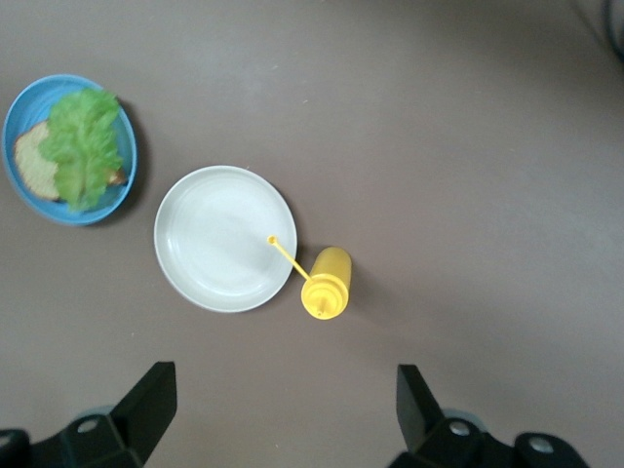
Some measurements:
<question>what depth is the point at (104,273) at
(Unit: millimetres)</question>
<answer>565 mm from the camera.</answer>
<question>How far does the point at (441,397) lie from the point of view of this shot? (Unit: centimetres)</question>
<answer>About 52.7 cm from the camera.</answer>
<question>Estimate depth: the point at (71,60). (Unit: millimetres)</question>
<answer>Maybe 517 mm.</answer>
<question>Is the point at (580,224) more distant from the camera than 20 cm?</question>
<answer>yes</answer>
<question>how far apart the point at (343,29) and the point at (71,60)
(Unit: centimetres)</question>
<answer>approx 37.6 cm</answer>
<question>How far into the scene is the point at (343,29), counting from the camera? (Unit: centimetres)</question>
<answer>Depth: 46.5 cm.</answer>
